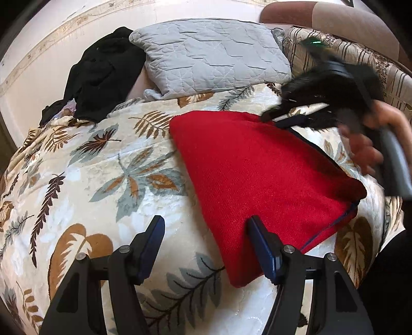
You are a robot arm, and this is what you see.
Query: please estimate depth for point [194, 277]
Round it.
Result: It's roughly 0.14 m from the lens.
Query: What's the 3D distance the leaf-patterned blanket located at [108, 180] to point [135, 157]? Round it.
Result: That's roughly 0.07 m.
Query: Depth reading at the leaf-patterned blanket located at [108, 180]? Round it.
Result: Close to 0.23 m.
